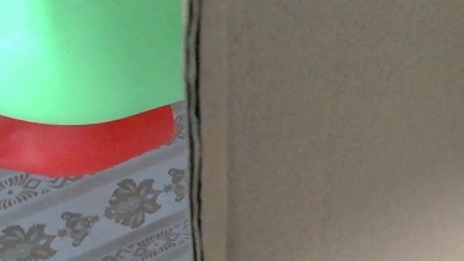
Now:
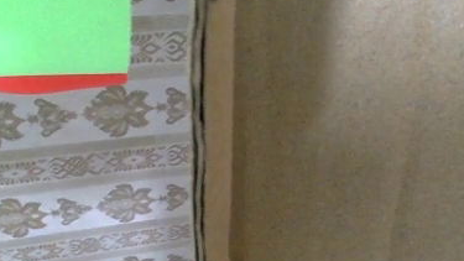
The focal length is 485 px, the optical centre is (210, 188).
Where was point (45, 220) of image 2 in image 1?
out of view
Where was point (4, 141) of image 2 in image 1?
out of view
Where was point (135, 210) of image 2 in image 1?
out of view
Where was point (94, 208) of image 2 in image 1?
out of view
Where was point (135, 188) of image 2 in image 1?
out of view
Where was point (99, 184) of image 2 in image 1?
out of view
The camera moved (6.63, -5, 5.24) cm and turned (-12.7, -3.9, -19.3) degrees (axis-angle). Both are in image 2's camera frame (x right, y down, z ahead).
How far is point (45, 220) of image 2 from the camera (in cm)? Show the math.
Same point in image 1: out of view, so can't triangulate
Depth by eye ~ 60.2 cm
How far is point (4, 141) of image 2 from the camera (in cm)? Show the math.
Same point in image 1: out of view, so can't triangulate
Depth by eye ~ 51.0 cm
